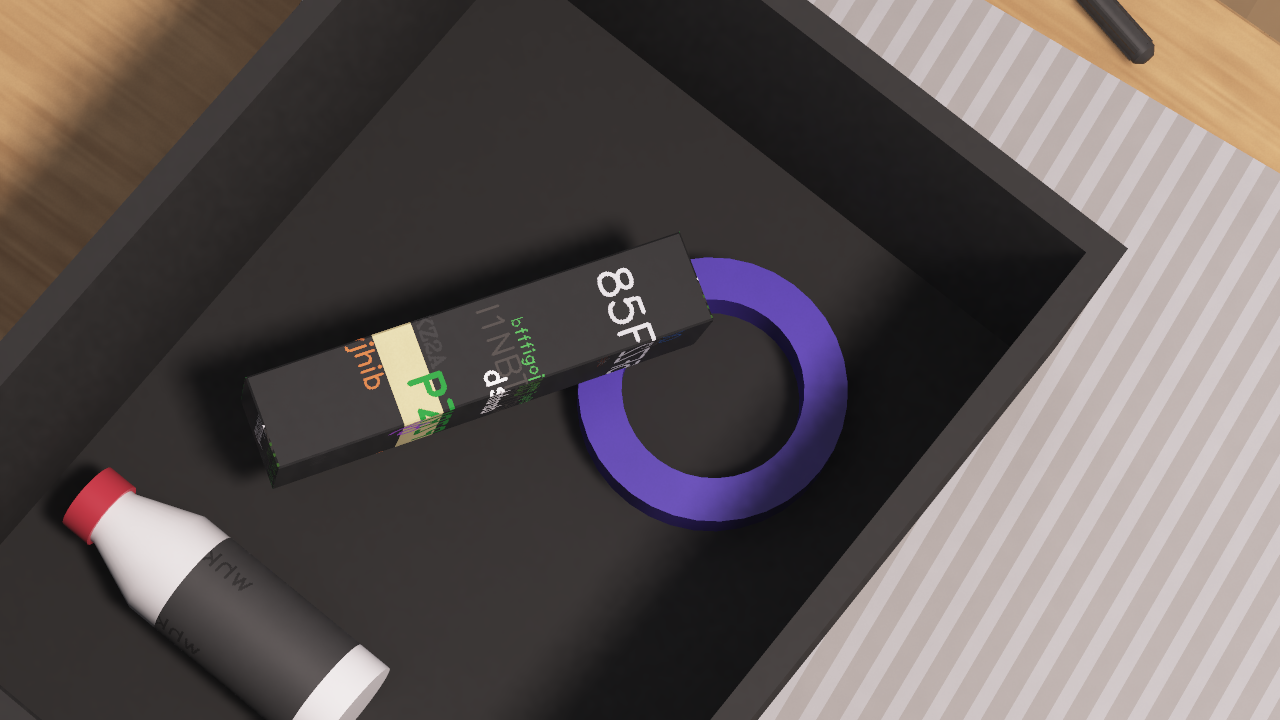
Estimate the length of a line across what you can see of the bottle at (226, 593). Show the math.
Physical span ~ 4.7 cm
Endpoints: (181, 649), (255, 559)
Apparent span = sqrt((255 - 181)**2 + (649 - 559)**2) = 117 px
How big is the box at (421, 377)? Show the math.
Physical span ~ 18.8 cm
Endpoints: (253, 435), (698, 282)
Apparent span = sqrt((698 - 253)**2 + (435 - 282)**2) = 471 px
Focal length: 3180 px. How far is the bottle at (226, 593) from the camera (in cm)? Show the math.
Distance from the camera = focal length * physical span / apparent span = 3180 * 4.7 / 117 = 127.7 cm
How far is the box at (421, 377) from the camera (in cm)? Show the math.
Distance from the camera = focal length * physical span / apparent span = 3180 * 18.8 / 471 = 126.9 cm
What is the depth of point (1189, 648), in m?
1.327
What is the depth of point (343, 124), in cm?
132.7
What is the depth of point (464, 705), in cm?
130.7
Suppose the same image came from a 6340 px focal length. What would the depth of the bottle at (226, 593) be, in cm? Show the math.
Distance from the camera = focal length * physical span / apparent span = 6340 * 4.7 / 117 = 254.7 cm
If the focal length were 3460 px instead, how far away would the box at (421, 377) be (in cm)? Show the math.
Distance from the camera = focal length * physical span / apparent span = 3460 * 18.8 / 471 = 138.1 cm
